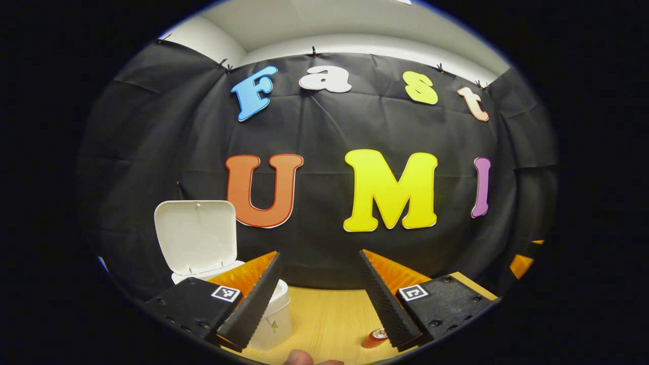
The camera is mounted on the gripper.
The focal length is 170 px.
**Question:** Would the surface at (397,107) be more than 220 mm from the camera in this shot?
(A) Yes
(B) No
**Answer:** A

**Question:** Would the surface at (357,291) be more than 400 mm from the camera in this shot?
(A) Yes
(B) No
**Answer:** A

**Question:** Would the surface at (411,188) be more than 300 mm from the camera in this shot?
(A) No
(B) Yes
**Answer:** B

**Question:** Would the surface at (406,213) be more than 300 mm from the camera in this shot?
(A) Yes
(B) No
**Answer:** A

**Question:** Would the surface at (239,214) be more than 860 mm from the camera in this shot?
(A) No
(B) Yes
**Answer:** A

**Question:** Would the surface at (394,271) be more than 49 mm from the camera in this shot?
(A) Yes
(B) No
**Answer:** A

